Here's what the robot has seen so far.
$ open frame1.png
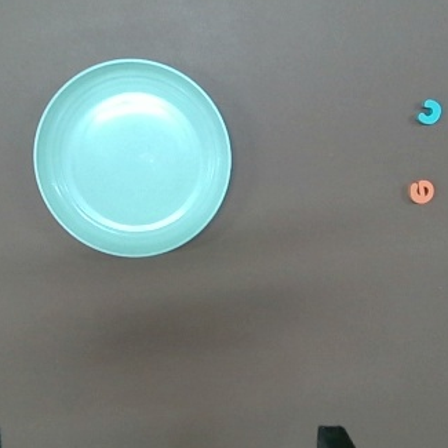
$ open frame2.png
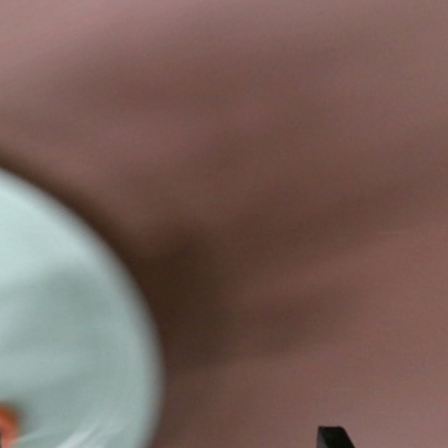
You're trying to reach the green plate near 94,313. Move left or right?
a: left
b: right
a
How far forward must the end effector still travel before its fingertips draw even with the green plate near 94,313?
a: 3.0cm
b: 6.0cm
b
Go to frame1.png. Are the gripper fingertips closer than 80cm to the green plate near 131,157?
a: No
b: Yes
b
